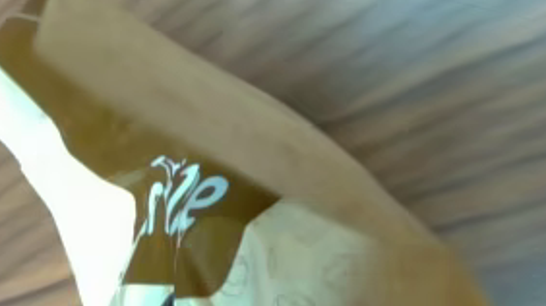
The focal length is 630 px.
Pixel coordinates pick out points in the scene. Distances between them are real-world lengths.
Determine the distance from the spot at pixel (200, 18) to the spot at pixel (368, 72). About 2.0 inches, straight-line.
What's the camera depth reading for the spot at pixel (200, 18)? Its depth is about 6.8 inches.
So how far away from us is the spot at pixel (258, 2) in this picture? Somewhere near 6.6 inches.
